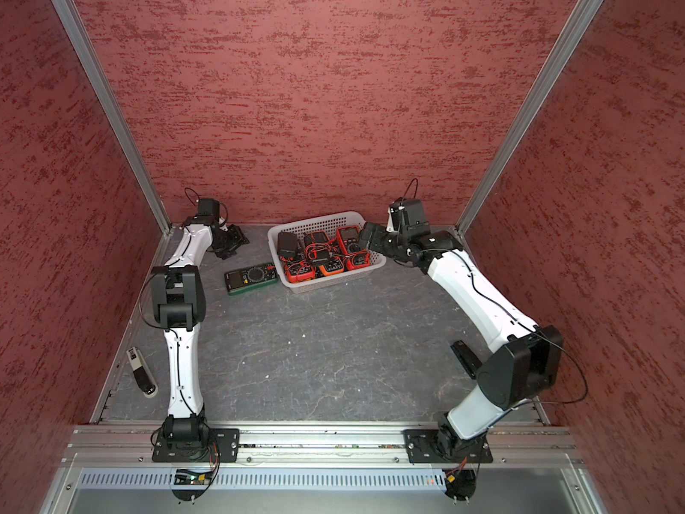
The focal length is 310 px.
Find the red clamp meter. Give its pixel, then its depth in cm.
(357, 255), 101.5 cm
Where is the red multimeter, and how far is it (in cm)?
(298, 270), 98.1 cm
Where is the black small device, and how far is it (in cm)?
(286, 243), 106.1 cm
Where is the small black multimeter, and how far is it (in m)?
(317, 246), 0.969 m
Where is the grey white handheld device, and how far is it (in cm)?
(148, 385), 80.8 cm
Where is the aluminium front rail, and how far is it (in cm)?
(258, 443), 77.0 cm
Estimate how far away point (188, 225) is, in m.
0.786
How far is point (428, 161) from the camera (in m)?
1.048
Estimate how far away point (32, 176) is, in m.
0.648
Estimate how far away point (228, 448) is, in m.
0.748
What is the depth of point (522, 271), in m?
0.942
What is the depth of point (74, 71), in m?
0.768
